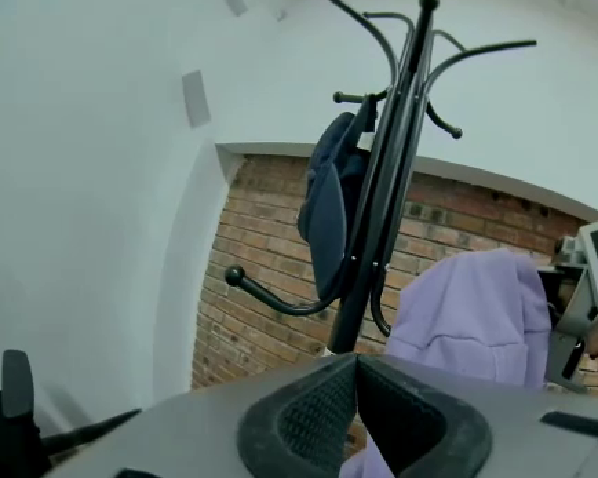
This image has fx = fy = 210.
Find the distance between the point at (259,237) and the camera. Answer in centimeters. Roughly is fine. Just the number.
82

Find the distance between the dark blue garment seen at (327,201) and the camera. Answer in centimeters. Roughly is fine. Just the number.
21

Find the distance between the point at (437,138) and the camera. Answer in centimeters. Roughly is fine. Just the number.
45

